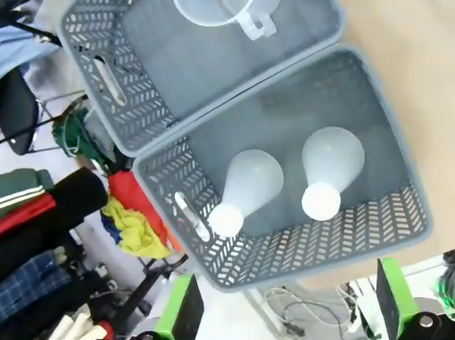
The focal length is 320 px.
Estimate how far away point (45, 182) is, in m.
1.01
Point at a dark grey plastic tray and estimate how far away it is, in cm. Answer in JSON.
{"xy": [331, 90], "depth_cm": 39.9}
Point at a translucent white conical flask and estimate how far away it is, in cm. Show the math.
Location: (253, 182)
Opposite edges: (226, 177), (257, 209)
Span in pixels = √((257 - 226)² + (209 - 177)²) = 45 px
Real span ≈ 5.9 cm
Depth = focal length × real span / span in pixels = 320 × 5.9 / 45 = 42.0 cm
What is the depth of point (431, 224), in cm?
31.1
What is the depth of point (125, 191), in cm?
151.4
